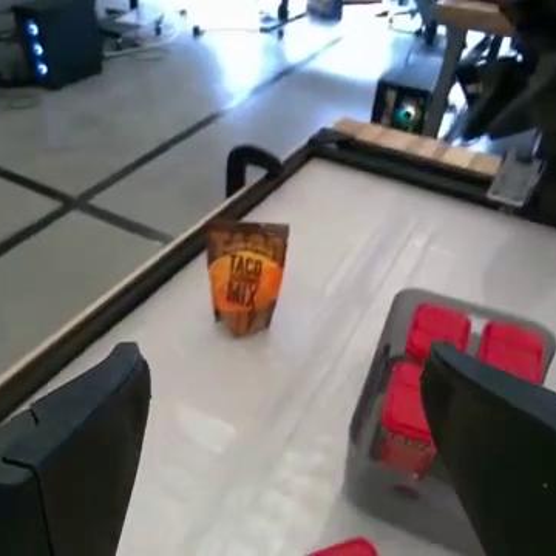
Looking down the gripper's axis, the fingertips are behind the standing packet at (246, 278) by 389 mm.
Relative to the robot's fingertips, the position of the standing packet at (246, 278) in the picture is higher.
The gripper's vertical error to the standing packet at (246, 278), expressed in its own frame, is 115 mm down.
